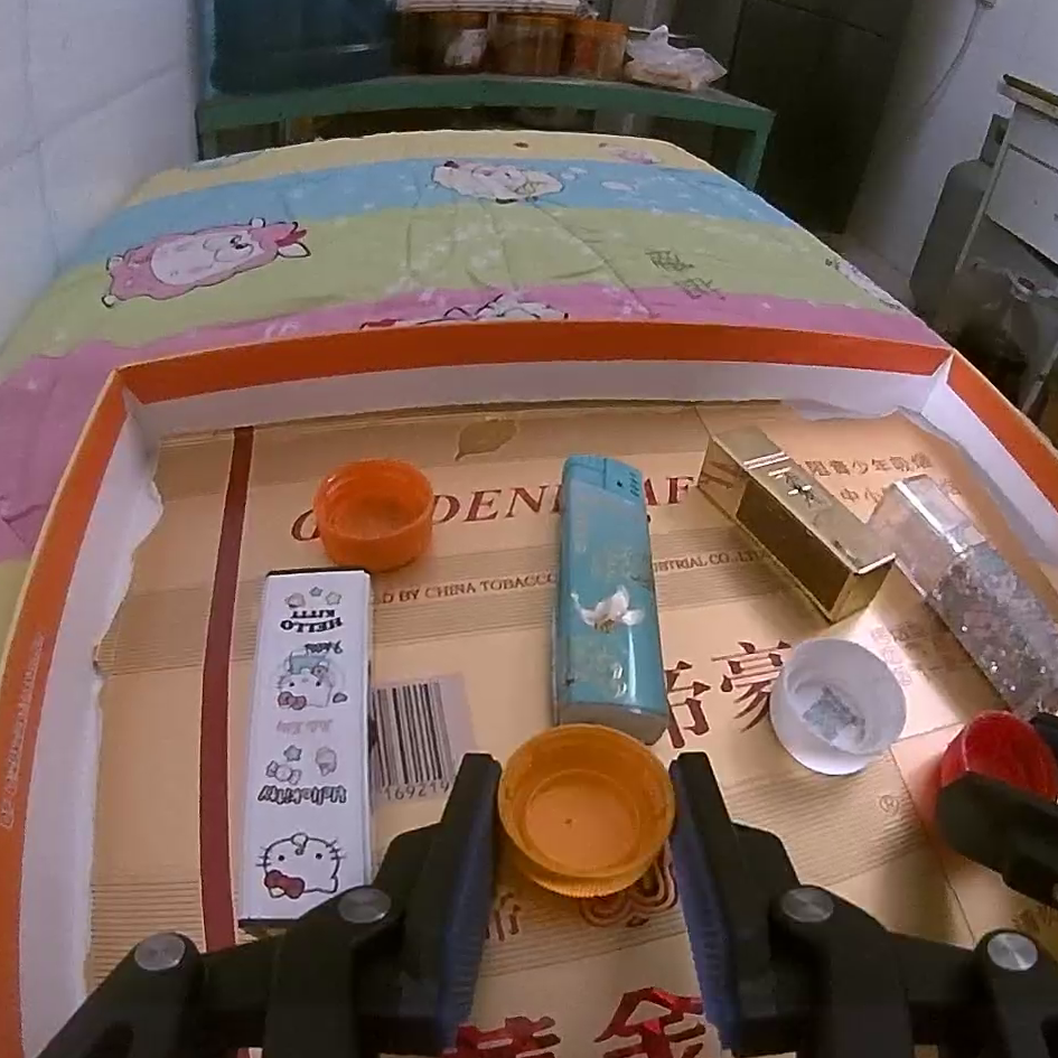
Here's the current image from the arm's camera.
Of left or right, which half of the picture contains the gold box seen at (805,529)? Right.
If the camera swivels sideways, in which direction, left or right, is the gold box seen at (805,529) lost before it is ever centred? Left.
